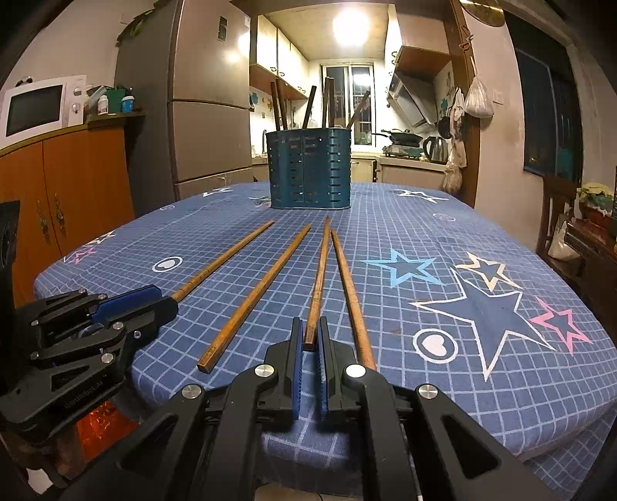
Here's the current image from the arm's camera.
nearer of the tabletop near (443, 231) and pixel (189, 84) = The tabletop near (443, 231)
real distance the tabletop near (443, 231) to pixel (482, 241) = 6 cm
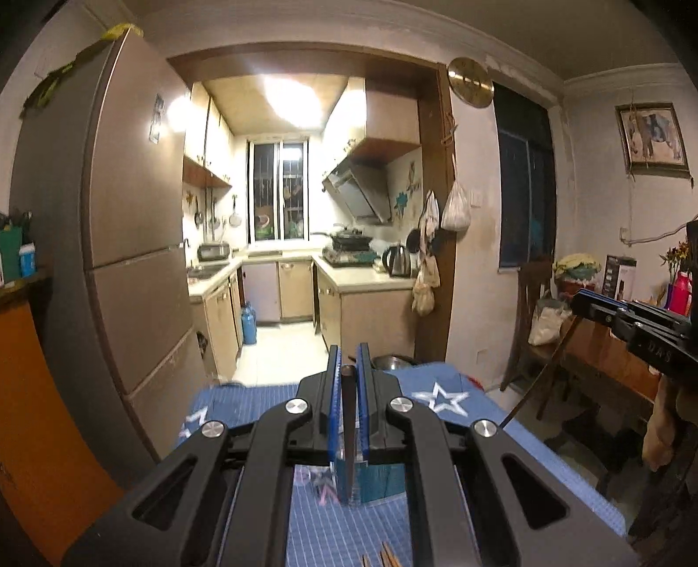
nearer of pixel (188, 131) and pixel (555, 422) = Pixel (555, 422)
real distance pixel (525, 408) to pixel (555, 422) = 25 cm
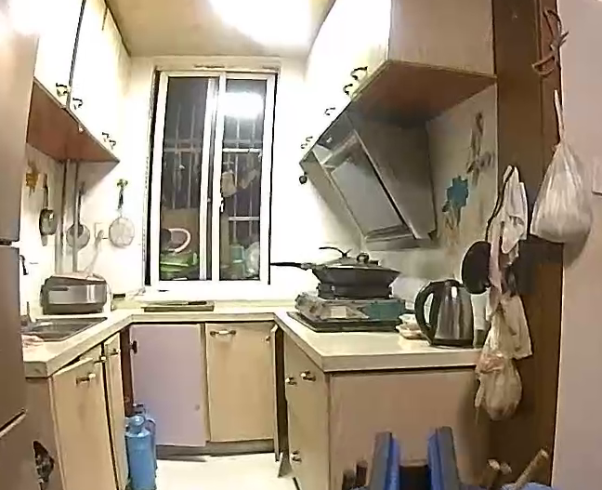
nearer of pixel (596, 353) and pixel (173, 64) = Pixel (596, 353)
real distance pixel (71, 4) to pixel (586, 309) = 211 cm
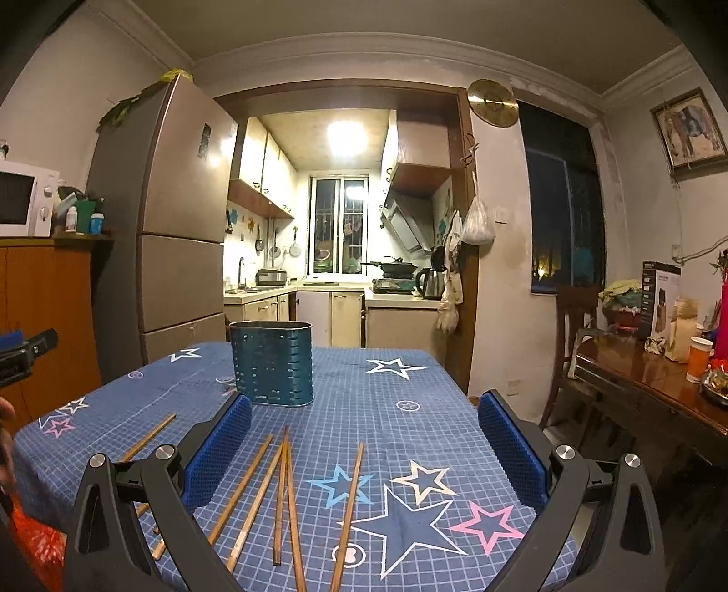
nearer of the blue star-patterned tablecloth near (409, 437) and the teal perforated utensil holder near (272, 363) = The blue star-patterned tablecloth
real distance the teal perforated utensil holder near (272, 363) to the blue star-patterned tablecloth near (409, 437) = 25 cm
